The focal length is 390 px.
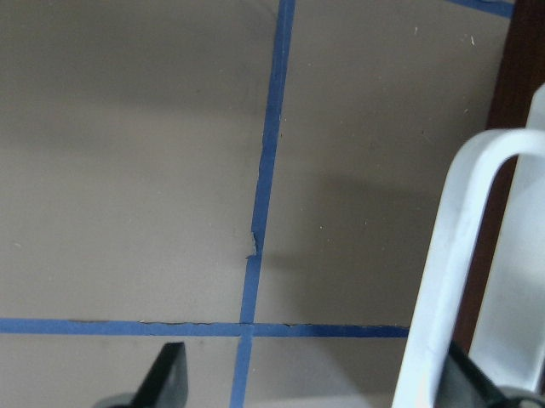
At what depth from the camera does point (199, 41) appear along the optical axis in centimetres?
23.5

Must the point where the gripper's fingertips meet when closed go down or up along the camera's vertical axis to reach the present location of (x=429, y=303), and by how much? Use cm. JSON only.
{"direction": "up", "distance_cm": 2.2}

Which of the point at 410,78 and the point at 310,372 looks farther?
the point at 310,372

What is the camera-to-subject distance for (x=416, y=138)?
0.28m

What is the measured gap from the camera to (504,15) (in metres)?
0.28

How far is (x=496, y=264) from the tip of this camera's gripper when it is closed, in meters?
0.09

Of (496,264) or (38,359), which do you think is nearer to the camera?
(496,264)

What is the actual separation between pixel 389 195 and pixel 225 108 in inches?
5.15

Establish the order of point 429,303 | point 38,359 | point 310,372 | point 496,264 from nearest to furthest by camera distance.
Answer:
point 429,303 < point 496,264 < point 38,359 < point 310,372

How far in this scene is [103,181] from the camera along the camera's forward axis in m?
0.24

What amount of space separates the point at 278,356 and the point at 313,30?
0.23 metres

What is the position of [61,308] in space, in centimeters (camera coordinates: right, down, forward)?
(-13.5, 6.7, 24.6)

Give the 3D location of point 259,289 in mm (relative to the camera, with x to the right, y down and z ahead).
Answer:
(-13, 61, 274)

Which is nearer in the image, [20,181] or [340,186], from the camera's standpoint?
[20,181]

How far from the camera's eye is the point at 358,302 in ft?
0.97

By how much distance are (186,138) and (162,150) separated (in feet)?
0.06

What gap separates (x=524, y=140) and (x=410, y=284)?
0.588ft

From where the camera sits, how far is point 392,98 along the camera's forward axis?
0.27 meters

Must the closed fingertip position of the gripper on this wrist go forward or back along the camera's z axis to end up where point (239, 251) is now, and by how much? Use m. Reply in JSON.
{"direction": "forward", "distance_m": 0.106}

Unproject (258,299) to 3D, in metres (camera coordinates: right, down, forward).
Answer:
(-0.013, 0.069, 0.276)

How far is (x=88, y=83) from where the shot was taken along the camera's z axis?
0.23 meters

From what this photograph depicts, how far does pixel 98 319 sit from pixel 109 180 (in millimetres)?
91

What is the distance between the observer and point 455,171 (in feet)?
0.48

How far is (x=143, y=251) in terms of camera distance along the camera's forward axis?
0.824ft

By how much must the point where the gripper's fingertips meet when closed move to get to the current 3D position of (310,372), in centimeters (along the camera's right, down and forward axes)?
(1.4, 6.9, 13.7)

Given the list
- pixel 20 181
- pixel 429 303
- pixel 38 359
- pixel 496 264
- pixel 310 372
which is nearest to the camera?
pixel 429 303

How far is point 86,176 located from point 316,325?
0.614 feet
